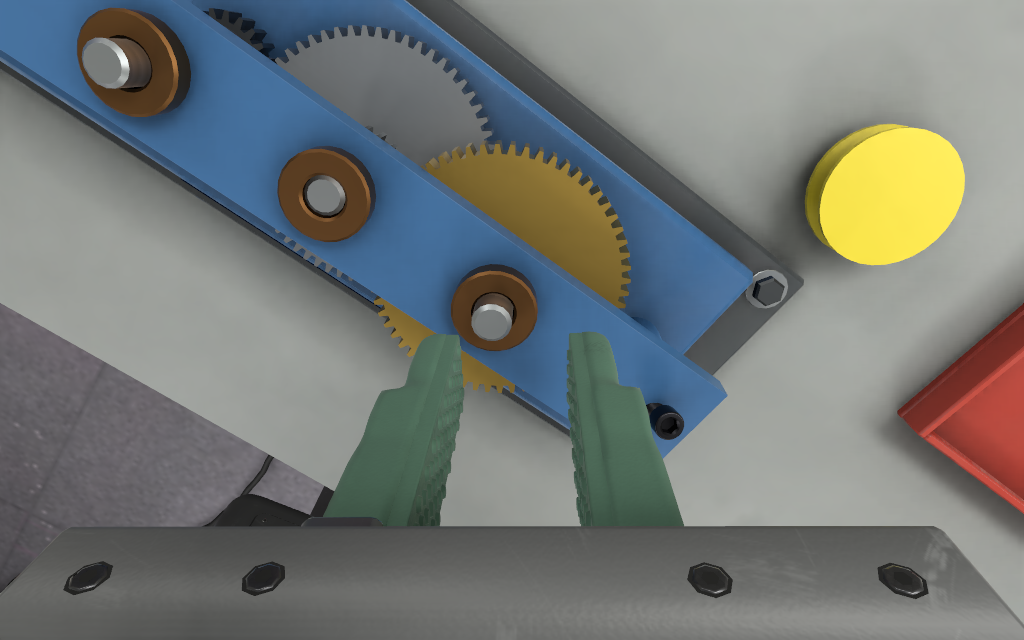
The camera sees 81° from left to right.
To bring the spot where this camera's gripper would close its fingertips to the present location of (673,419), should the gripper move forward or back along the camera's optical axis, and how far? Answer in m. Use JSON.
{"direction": "forward", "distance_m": 0.033}

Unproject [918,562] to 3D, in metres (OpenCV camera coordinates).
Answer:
(0.046, 0.027, 0.068)

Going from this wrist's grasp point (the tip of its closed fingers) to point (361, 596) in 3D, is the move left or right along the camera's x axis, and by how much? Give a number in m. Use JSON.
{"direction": "left", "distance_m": 0.017}

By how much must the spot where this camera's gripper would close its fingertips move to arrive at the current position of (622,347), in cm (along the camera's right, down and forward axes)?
(3.5, -0.3, 3.3)

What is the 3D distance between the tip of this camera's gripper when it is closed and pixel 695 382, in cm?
7.2

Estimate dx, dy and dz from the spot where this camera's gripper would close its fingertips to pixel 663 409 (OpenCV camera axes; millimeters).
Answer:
(48, 16, 31)

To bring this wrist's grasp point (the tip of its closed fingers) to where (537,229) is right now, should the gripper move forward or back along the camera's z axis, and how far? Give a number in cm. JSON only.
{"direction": "forward", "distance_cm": 4.2}

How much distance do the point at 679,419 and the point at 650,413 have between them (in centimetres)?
1.2

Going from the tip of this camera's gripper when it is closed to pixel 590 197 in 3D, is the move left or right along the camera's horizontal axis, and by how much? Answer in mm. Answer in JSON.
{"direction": "right", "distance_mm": 25}

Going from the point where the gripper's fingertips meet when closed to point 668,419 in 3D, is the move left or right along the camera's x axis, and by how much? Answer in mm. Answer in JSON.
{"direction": "right", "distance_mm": 50}

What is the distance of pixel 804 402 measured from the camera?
0.949 feet

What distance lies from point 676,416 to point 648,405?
0.01 m

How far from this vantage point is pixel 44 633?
2.48 inches

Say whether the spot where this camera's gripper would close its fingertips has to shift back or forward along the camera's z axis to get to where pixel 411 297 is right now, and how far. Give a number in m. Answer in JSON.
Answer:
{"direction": "forward", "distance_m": 0.029}

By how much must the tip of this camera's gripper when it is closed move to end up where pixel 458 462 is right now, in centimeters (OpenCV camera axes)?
(-2.9, 6.1, 14.8)

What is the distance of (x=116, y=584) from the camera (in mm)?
69

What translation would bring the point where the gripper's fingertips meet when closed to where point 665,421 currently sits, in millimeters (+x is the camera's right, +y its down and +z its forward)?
(49, 21, 33)

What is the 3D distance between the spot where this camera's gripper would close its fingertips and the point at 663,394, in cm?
6.5

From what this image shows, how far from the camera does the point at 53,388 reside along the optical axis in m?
1.35
